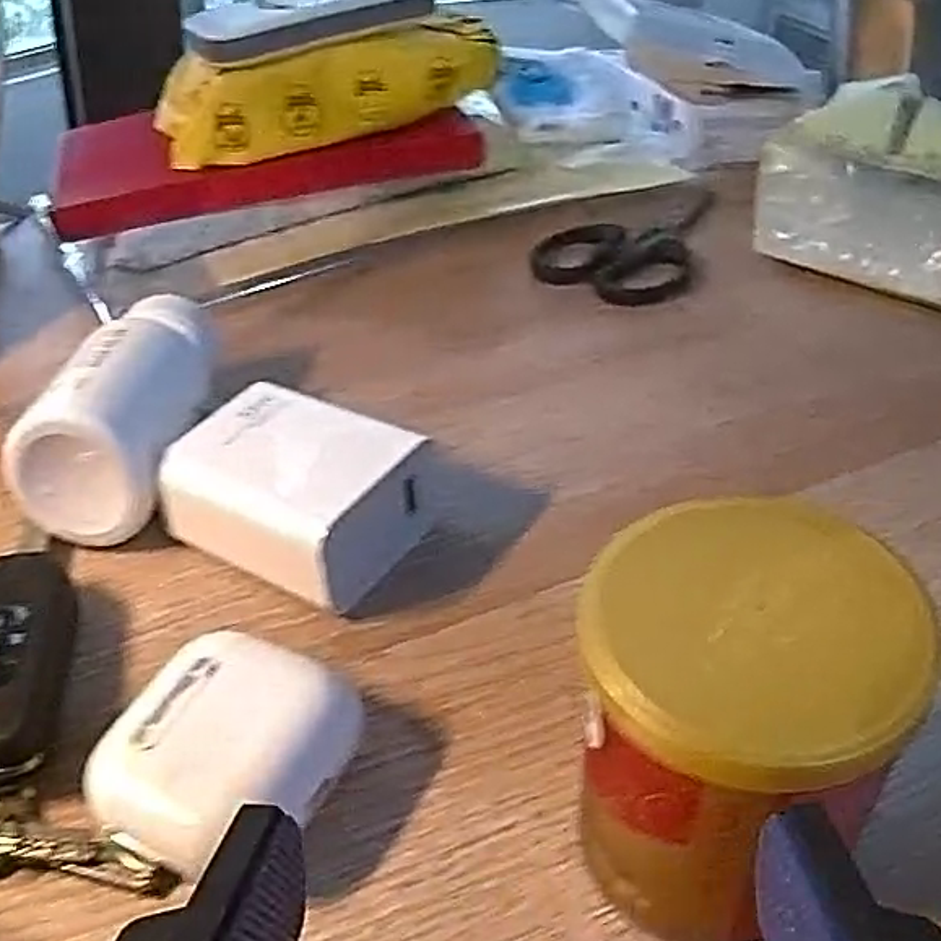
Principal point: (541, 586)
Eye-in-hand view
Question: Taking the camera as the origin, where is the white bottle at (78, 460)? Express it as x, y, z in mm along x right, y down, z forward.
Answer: (-111, -24, 230)

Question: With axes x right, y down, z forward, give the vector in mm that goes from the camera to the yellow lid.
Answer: (33, 13, 145)

